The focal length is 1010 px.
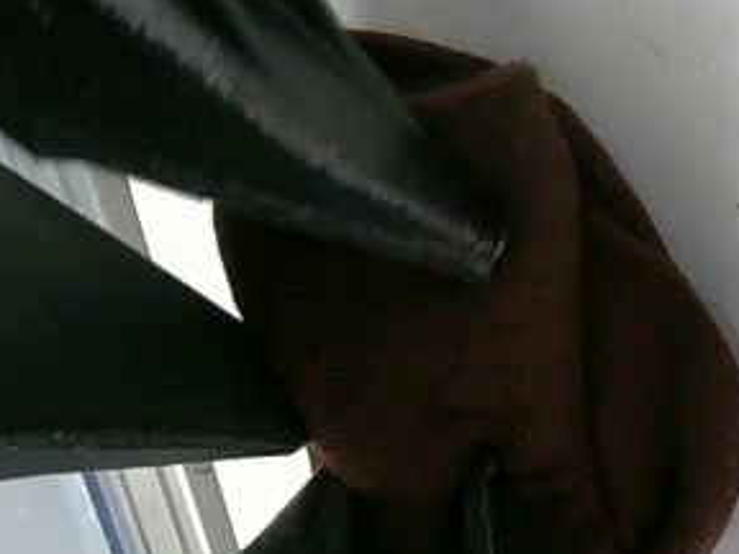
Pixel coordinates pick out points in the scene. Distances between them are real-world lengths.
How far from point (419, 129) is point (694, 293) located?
41 millimetres

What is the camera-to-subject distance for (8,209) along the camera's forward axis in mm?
124

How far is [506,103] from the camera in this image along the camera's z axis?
118 millimetres

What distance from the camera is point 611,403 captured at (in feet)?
0.427

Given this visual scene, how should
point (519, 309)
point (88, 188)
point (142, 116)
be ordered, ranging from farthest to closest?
point (88, 188)
point (519, 309)
point (142, 116)

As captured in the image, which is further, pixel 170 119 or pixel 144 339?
pixel 144 339

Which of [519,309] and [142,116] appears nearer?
[142,116]

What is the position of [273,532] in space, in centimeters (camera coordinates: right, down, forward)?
(-1.1, 2.9, 11.4)

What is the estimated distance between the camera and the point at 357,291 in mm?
124

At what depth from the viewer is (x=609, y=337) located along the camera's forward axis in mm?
128

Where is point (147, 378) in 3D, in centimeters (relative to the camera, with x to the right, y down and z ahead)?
(-2.5, 1.2, 11.8)

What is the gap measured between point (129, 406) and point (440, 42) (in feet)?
0.227

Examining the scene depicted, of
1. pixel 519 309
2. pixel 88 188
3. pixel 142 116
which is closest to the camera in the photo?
pixel 142 116

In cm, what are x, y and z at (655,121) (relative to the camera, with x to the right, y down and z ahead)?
(3.5, -1.9, 12.4)

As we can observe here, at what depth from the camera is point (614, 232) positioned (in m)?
0.125

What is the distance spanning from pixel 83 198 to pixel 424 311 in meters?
0.152

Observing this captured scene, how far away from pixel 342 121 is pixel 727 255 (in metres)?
0.054

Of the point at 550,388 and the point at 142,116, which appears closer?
the point at 142,116

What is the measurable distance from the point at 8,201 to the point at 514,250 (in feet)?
0.199

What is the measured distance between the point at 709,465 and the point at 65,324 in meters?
0.081

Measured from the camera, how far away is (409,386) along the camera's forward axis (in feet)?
0.411

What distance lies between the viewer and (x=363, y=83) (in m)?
0.110

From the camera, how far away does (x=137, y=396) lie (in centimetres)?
11.4
